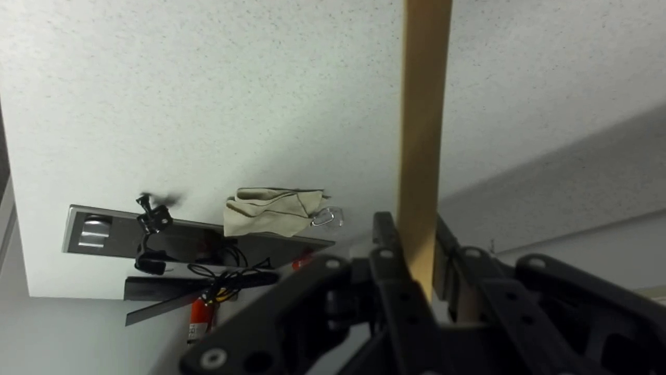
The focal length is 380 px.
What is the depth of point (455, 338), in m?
0.09
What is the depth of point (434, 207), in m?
0.14
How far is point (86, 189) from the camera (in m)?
0.55
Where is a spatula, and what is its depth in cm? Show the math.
Location: (423, 103)
Edges: (400, 149), (439, 151)
Size in the image = sqrt((439 - 400)^2 + (151 - 149)^2) = 39 px
Physical size: about 1.3 cm
Distance from the camera = focal length * physical size / size in the image = 380 * 1.3 / 39 = 12.7 cm
